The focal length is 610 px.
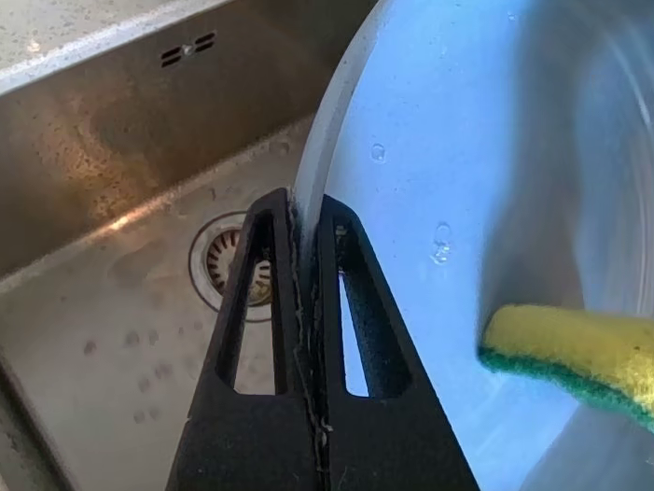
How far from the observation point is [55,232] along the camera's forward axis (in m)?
0.507

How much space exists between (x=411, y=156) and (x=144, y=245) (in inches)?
16.94

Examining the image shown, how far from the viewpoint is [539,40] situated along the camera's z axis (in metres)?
0.196

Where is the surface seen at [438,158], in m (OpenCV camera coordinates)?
(0.032, -0.025, 0.183)

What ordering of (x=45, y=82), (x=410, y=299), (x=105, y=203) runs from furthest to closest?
(x=105, y=203) → (x=45, y=82) → (x=410, y=299)

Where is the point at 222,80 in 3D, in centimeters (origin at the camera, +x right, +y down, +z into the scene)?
(-9.1, -14.2, 51.6)

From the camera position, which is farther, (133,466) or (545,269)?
(133,466)

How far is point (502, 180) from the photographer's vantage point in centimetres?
20.5

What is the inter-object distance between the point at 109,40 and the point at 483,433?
341 millimetres

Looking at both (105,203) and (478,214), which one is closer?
(478,214)

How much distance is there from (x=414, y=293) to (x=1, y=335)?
428mm

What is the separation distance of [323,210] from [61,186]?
0.407 m

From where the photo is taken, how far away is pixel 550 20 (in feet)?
0.640

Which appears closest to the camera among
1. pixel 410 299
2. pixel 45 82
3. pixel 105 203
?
pixel 410 299

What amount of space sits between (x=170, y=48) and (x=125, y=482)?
0.337m

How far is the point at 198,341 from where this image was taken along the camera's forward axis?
0.535 m

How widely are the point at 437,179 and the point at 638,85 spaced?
9.0 centimetres

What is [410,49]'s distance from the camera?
0.531 feet

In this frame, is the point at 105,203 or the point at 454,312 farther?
the point at 105,203

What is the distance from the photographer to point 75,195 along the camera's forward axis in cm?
48.7

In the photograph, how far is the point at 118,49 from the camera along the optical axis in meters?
0.406

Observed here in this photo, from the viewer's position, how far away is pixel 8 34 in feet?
1.224

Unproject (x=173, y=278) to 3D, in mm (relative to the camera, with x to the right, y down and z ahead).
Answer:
(-142, 31, 551)
